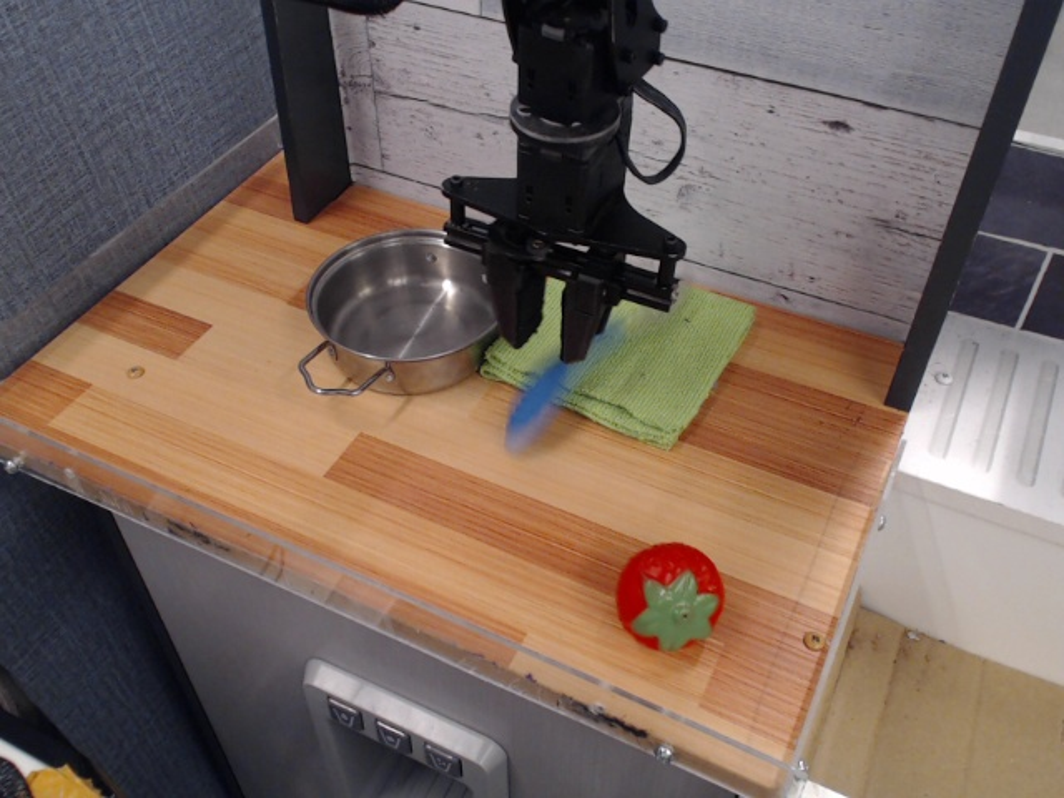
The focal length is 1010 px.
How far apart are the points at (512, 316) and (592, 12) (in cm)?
12.9
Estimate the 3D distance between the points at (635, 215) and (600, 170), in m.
0.027
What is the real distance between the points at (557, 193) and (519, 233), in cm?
3.6
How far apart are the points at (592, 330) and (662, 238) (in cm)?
4.8
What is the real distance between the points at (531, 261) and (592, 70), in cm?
9.4
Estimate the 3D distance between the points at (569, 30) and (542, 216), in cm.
7.4
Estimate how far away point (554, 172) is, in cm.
36.9
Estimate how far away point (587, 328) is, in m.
0.408
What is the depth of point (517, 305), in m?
0.421
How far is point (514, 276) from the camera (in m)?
0.407
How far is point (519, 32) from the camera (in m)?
0.351
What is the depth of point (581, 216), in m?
0.378
